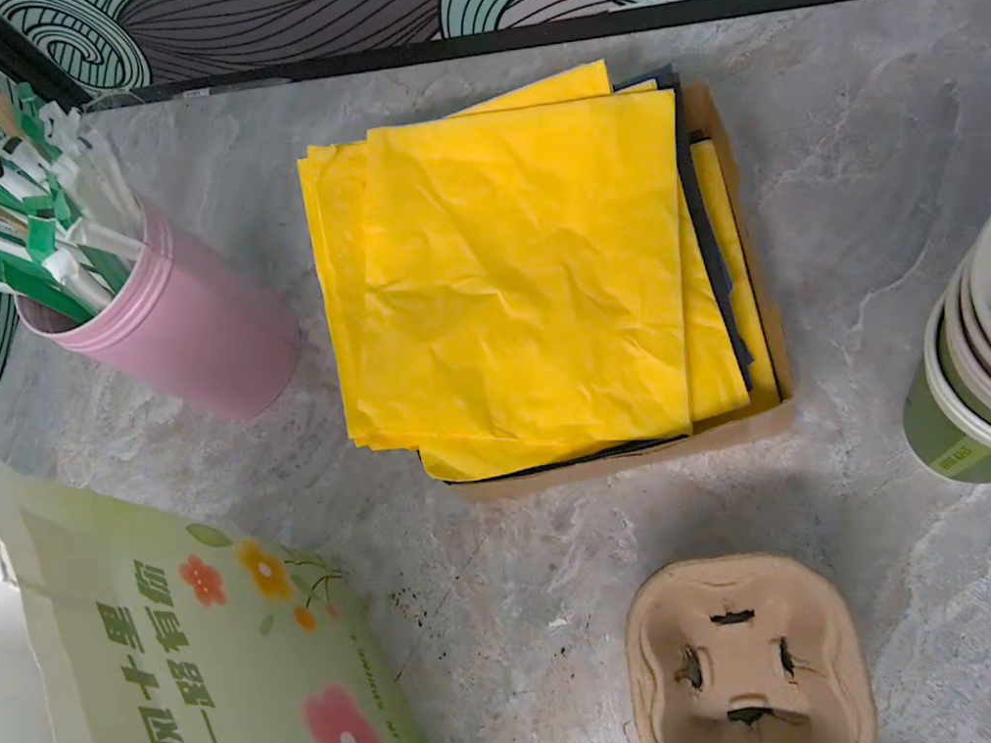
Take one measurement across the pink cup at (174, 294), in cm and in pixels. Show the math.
Actual size ~ 9.8 cm
Opposite edges: (134, 378), (200, 241)
Size in pixels = sqrt((200 - 134)**2 + (378 - 241)**2) = 152 px
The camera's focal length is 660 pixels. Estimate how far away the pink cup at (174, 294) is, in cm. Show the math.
Distance from the camera = focal length * actual size / size in pixels = 660 * 9.8 / 152 = 42.6 cm
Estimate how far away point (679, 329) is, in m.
0.394
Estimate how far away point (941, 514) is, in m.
0.365
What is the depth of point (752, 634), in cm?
34.9
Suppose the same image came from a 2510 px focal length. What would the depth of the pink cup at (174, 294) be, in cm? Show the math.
Distance from the camera = focal length * actual size / size in pixels = 2510 * 9.8 / 152 = 161.8 cm
